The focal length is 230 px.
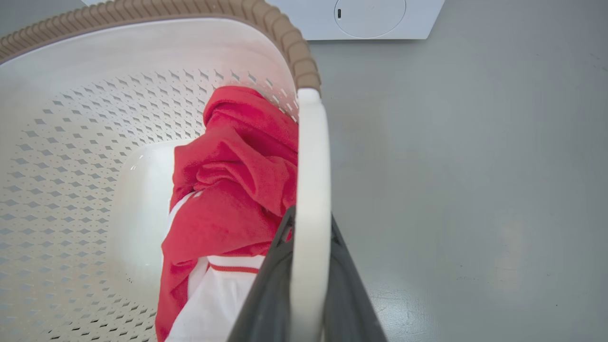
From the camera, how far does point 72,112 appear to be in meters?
0.208

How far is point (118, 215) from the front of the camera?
0.847 feet

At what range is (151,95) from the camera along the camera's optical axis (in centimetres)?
21.1

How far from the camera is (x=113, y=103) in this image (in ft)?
0.712

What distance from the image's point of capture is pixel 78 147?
9.01 inches

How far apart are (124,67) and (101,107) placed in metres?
0.064

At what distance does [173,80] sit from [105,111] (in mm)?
91

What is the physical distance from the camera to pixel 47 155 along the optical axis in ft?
0.676

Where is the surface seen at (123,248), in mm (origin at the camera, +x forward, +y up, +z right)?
(252, -87, -199)

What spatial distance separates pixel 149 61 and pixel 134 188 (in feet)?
0.523

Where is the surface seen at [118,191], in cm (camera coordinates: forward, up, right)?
(26.2, -2.4, -21.2)

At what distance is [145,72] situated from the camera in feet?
0.620

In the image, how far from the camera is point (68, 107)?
20.2 centimetres

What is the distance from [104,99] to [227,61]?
0.141 metres

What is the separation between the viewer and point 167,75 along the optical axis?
0.627 feet

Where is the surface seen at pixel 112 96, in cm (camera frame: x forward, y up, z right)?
(21.0, 6.8, -17.7)
